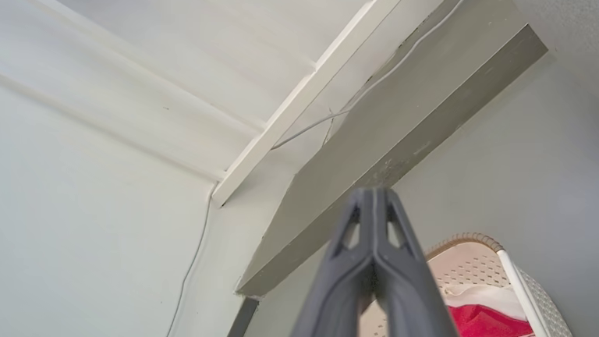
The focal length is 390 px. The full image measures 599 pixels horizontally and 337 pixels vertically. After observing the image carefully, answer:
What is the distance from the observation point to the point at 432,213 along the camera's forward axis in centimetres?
68.6

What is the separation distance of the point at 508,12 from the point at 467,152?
270mm

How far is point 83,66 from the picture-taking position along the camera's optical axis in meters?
0.935

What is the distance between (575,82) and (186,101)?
866 mm

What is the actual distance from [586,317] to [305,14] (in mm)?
884

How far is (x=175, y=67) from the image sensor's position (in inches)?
40.98

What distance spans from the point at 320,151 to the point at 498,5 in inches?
22.78

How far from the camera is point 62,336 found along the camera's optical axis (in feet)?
3.090

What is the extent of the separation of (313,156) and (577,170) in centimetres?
71.8

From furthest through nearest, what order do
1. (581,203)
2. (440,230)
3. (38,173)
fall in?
(38,173) > (440,230) > (581,203)

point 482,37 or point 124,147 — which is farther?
point 124,147

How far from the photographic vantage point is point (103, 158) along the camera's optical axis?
3.157 ft

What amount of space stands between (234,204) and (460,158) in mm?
639

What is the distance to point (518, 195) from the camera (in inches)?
21.39

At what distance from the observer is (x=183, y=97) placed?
1.023 m

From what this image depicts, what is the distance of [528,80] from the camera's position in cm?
62.6

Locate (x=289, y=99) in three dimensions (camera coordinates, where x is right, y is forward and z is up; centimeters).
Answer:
(-1.8, 88.7, 15.8)

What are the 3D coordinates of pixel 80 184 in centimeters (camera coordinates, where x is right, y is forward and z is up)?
(-49.0, 94.6, -3.6)

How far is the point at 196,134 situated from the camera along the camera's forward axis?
41.09 inches

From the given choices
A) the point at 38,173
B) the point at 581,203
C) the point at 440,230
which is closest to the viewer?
the point at 581,203

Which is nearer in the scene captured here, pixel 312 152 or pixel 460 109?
pixel 460 109

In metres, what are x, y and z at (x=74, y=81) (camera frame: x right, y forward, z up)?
(-0.496, 0.928, 0.195)
